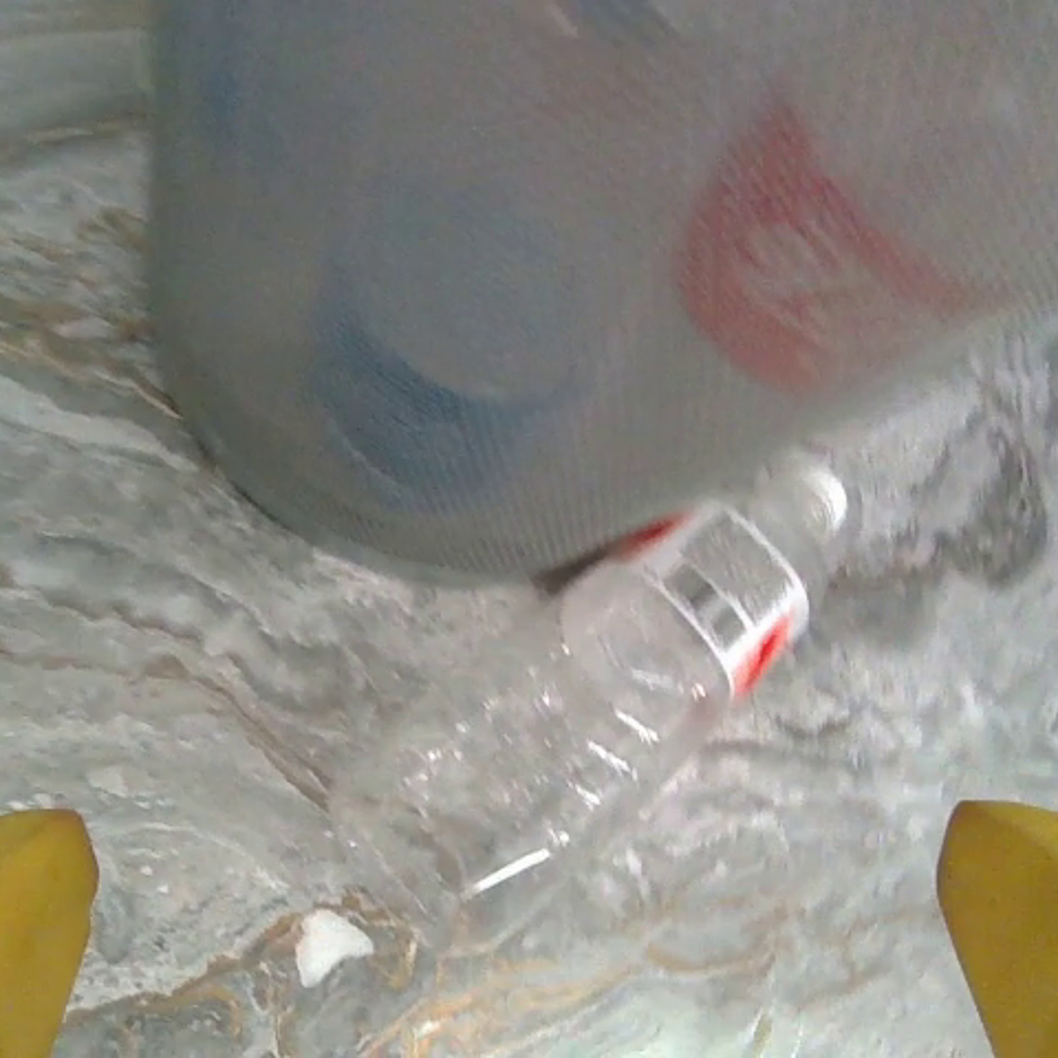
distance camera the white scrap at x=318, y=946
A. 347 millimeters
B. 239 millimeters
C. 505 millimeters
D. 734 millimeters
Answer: B
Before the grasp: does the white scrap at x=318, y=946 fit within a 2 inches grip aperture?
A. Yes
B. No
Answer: A
